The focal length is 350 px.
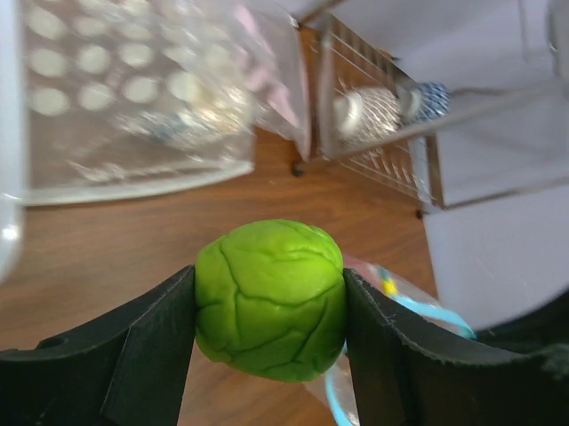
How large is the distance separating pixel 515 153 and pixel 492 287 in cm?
30.4

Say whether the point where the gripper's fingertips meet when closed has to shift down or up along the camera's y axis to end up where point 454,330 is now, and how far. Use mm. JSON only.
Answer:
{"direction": "down", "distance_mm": 74}

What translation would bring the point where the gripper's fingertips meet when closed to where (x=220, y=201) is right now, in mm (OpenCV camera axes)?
(-81, -43, 297)

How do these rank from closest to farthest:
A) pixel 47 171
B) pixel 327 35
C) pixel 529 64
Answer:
pixel 47 171, pixel 327 35, pixel 529 64

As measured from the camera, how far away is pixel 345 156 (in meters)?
0.480

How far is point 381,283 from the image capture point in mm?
276

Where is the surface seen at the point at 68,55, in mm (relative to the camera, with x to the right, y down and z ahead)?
(-212, -153, 327)

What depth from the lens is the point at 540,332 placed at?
283 millimetres

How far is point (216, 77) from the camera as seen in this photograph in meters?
0.326

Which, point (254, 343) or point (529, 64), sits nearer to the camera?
point (254, 343)

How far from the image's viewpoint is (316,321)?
0.383 feet

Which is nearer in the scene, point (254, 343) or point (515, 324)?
point (254, 343)

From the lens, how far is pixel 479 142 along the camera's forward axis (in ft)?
2.503

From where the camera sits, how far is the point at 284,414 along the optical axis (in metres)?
0.474

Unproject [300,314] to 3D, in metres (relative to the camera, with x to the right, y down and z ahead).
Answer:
(0.003, 0.033, 0.115)

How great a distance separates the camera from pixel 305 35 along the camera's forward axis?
0.594 metres

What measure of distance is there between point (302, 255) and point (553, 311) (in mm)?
279

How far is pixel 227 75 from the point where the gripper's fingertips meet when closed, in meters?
0.241

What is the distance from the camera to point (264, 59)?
34.9cm

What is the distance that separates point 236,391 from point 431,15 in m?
0.747

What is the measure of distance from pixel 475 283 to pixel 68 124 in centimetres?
85.8

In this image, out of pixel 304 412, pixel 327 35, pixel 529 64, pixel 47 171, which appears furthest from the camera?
pixel 529 64

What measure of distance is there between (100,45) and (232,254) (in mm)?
318

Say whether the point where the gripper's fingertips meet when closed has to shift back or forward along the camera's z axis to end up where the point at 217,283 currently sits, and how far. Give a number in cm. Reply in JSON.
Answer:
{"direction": "back", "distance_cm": 2.5}

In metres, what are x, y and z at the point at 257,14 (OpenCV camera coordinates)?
(-0.046, -0.282, 0.482)

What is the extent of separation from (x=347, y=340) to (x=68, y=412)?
0.304 ft
